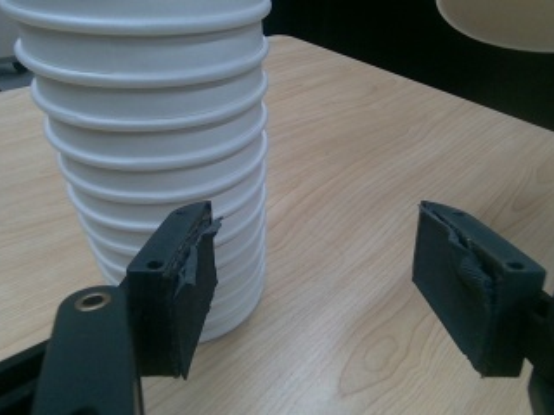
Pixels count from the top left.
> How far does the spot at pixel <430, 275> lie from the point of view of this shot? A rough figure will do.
about 95 millimeters
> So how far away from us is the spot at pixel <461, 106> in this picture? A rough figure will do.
about 451 millimeters
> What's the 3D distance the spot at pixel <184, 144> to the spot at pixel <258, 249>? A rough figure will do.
about 81 millimeters
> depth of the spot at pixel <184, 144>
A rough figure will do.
about 125 millimeters
